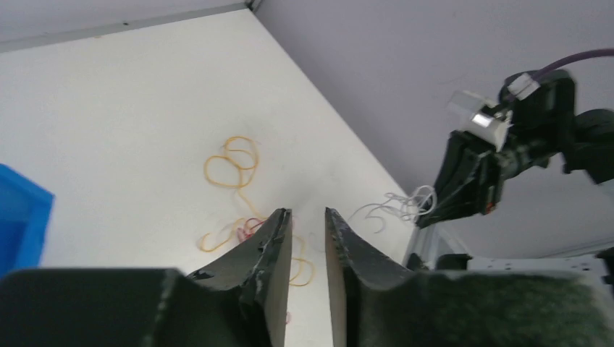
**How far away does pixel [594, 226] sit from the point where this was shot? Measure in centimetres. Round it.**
75

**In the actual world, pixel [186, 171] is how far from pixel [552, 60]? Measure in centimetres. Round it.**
71

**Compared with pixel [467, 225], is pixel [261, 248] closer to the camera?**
yes

